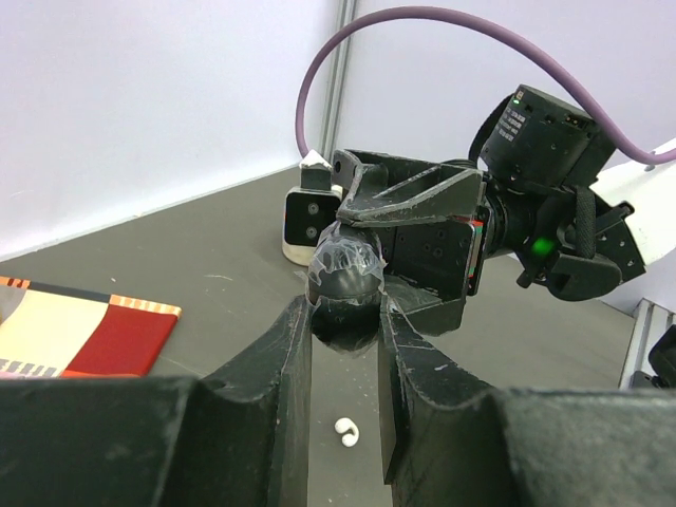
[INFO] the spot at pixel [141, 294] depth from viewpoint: 53.5 cm
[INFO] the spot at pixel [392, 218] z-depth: 17.0 cm
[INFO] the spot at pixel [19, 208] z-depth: 55.5 cm
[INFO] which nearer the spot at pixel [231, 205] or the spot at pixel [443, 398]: The spot at pixel [443, 398]
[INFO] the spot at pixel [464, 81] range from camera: 77.1 cm
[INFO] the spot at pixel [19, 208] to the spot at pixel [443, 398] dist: 67.4 cm
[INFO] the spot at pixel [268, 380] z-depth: 7.8 cm
